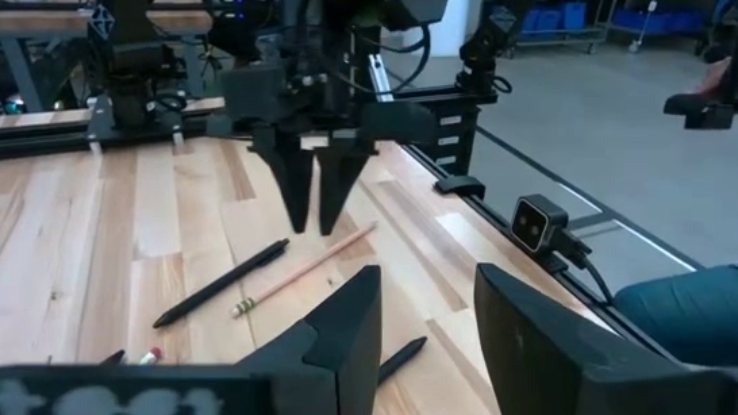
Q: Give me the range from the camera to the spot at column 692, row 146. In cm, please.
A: Around 306 centimeters
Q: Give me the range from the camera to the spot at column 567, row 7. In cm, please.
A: Around 468 centimeters
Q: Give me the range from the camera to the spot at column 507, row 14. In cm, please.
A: Around 76 centimeters
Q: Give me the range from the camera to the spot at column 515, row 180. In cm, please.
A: Around 257 centimeters
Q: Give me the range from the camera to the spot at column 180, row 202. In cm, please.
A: Around 52 centimeters
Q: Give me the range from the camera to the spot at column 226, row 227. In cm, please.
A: Around 48 centimeters
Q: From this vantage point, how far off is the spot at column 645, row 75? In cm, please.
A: Around 475 centimeters
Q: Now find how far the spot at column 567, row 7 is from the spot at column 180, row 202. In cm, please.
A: Around 527 centimeters
